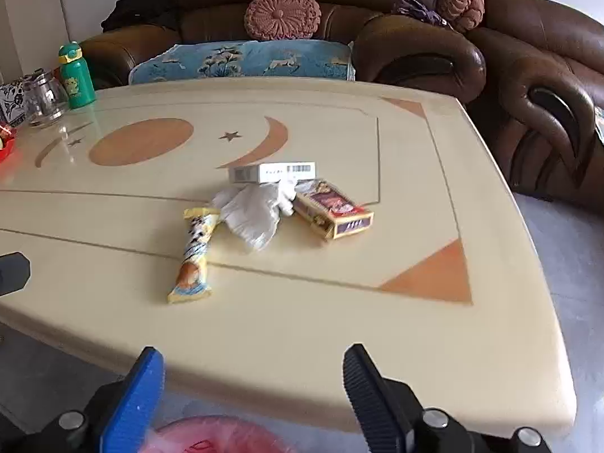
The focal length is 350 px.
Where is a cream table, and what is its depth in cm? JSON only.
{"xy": [424, 220], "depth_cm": 37.1}
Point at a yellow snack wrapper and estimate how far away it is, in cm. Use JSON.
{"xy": [194, 257], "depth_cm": 31.9}
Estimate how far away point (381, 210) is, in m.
0.388
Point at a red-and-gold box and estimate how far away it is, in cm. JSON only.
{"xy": [332, 215], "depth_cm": 33.6}
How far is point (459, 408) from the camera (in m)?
0.220
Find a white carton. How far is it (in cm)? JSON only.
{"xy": [272, 172], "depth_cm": 35.9}
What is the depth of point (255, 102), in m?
0.663
